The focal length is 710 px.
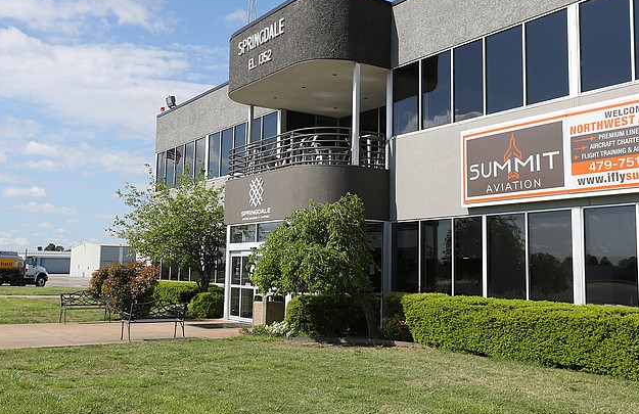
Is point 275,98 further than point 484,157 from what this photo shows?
Yes

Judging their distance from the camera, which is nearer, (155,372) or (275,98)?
(155,372)

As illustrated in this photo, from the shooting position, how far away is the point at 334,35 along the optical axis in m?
18.2

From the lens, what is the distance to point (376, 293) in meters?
18.1

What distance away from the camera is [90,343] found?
1499 centimetres

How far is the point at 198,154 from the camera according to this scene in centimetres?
3047

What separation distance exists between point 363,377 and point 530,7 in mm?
8765

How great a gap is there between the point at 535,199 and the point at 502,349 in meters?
3.07

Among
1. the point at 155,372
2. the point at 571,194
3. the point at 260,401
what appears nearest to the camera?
the point at 260,401

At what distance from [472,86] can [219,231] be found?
1190 centimetres

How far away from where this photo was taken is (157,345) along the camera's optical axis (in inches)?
581

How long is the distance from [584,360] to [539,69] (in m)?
6.11

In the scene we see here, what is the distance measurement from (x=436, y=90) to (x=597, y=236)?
230 inches

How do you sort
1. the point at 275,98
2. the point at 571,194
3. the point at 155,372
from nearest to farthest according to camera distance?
1. the point at 155,372
2. the point at 571,194
3. the point at 275,98

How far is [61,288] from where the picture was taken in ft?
158

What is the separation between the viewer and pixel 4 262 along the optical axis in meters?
54.9

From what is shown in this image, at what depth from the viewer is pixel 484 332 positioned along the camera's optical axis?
1371cm

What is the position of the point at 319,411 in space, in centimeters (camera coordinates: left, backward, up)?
(0, -842, -242)

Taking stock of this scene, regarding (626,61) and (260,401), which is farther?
(626,61)

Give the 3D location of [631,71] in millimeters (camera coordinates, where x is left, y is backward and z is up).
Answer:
(-5721, -12770, 2494)

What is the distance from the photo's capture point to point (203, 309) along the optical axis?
2342 cm

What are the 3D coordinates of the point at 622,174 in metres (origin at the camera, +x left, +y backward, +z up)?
(-5.40, -12.47, 0.58)

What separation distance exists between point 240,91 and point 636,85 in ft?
42.1
